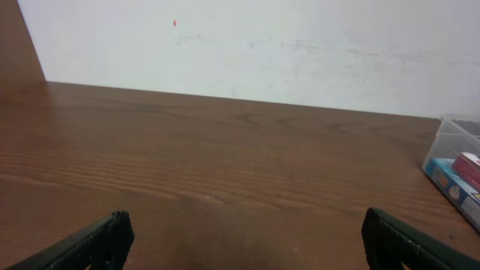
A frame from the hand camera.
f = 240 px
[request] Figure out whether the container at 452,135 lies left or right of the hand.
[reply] Right
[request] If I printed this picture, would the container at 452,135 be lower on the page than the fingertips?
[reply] No
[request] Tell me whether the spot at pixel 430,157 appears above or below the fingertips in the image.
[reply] Above
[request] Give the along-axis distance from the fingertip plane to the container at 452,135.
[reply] 24.6cm
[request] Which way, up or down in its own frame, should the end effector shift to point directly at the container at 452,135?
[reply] Down
